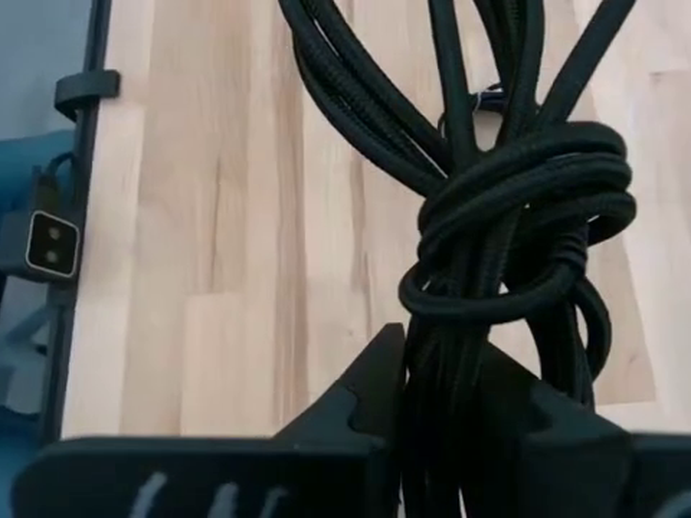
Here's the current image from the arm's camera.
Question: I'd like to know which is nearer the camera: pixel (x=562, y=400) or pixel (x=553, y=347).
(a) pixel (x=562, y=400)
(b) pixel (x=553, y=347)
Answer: (a) pixel (x=562, y=400)

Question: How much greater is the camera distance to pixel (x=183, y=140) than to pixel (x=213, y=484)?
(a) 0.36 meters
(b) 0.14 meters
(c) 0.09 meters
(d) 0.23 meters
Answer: (a) 0.36 meters

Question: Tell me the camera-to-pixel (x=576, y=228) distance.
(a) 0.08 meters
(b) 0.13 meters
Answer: (a) 0.08 meters

